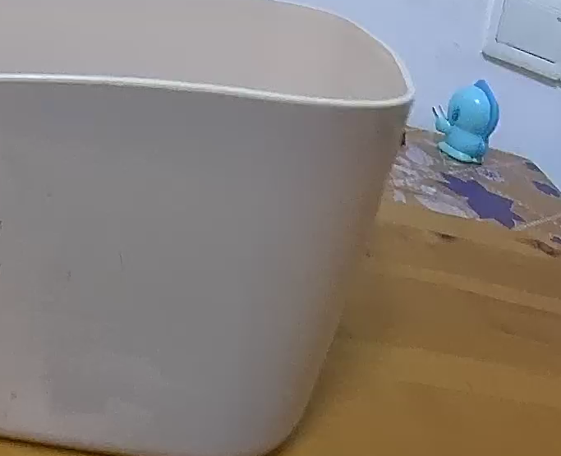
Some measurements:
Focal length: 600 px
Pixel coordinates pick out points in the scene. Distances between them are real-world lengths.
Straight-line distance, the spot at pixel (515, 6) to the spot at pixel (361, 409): 46 centimetres.
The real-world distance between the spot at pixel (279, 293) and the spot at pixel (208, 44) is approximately 19 centimetres.
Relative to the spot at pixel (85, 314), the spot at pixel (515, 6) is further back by 39 centimetres.
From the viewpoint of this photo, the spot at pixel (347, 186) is 13 centimetres away.
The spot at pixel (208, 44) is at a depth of 29 centimetres.
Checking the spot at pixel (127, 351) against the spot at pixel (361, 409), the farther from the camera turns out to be the spot at pixel (361, 409).
